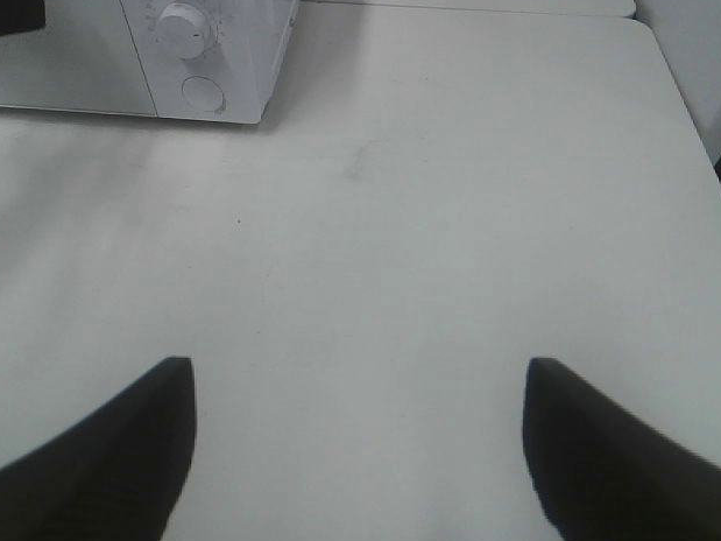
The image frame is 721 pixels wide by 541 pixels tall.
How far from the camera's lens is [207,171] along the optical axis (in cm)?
50.0

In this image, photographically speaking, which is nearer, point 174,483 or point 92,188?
point 174,483

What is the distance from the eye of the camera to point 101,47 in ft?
1.52

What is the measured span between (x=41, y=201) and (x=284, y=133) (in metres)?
0.21

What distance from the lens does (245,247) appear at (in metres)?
0.45

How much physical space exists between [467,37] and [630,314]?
366 mm

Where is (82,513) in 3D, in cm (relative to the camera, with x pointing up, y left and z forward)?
(-2.9, 3.4, 7.2)

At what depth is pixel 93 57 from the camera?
0.47m

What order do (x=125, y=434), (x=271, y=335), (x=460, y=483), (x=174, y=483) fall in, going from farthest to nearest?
1. (x=271, y=335)
2. (x=460, y=483)
3. (x=174, y=483)
4. (x=125, y=434)

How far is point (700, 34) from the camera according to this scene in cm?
55.6

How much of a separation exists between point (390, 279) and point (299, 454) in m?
0.14

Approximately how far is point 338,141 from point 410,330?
206 millimetres

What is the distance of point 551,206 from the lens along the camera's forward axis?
1.582 ft

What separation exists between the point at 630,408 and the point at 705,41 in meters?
0.38

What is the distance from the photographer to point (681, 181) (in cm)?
50.5

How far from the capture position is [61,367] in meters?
0.39

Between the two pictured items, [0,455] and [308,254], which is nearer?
[0,455]

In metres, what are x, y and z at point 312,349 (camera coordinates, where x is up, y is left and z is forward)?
(-0.053, 0.033, 0.399)

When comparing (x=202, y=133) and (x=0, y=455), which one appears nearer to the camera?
(x=0, y=455)

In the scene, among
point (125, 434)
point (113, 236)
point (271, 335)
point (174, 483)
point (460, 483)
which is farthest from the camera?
point (113, 236)

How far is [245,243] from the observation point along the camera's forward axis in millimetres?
454

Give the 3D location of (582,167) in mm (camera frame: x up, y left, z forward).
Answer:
(91, -196, 513)

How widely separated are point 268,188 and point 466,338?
20.8 cm
